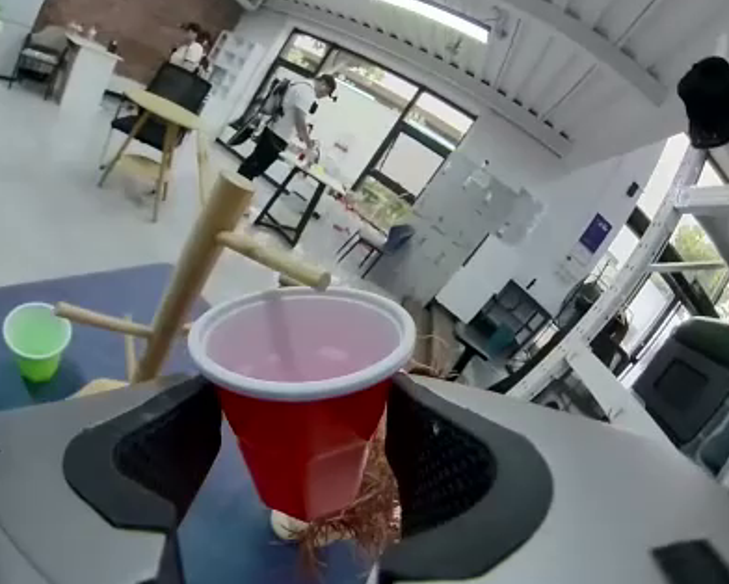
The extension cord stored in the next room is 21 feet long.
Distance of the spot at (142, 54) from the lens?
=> 7.8 ft
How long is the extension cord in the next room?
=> 21 feet
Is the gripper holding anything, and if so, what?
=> It is holding a red plastic cup with a white rim.
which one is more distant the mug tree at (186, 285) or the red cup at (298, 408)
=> the mug tree
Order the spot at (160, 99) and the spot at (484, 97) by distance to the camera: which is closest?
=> the spot at (160, 99)
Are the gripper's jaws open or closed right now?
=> Partly open, around an object
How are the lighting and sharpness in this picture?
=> The room is brightly lit, but the image is a little soft and the wide view looks tilted.
